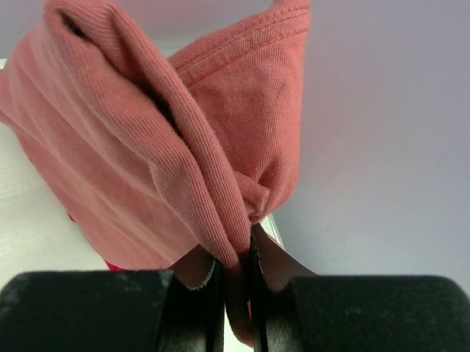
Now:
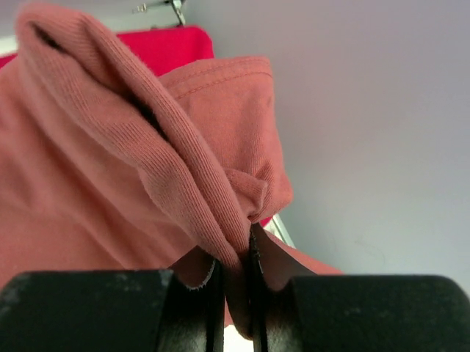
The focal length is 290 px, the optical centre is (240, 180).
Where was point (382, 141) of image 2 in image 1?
[343, 150]
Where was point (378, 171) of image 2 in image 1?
[340, 172]
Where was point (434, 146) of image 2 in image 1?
[374, 154]
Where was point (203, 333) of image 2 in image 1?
on the gripper
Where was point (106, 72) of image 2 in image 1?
moved
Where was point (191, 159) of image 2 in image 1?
moved
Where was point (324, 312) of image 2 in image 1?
on the gripper
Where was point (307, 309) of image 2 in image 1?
on the gripper
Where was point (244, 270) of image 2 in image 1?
on the gripper
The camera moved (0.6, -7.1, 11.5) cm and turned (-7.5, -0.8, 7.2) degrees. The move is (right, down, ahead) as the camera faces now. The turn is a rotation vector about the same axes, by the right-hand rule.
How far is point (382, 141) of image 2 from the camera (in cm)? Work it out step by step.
Same point in image 1: (343, 150)
Lens distortion: small
Corrected for the turn = (343, 150) rotated by (7.5, 0.8, -7.2) degrees = (343, 97)
Shift in y = 97 - 141 = -44 px
Pixels from centre = 97 - 180 = -83 px
Depth = (focal length * move down - pixels from centre * move ahead) / shift = (290 * (-7.1) - (-83) * 11.5) / (-44) = (-2059 - (-954.5)) / (-44) = -1104.5 / (-44) = 25.1 cm
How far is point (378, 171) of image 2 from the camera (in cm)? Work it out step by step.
Same point in image 1: (340, 172)
Lens distortion: small
Corrected for the turn = (340, 172) rotated by (7.5, 0.8, -7.2) degrees = (342, 121)
Shift in y = 121 - 171 = -50 px
Pixels from centre = 121 - 180 = -59 px
Depth = (focal length * move down - pixels from centre * move ahead) / shift = (290 * (-7.1) - (-59) * 11.5) / (-50) = (-2059 - (-678.5)) / (-50) = -1380.5 / (-50) = 27.6 cm
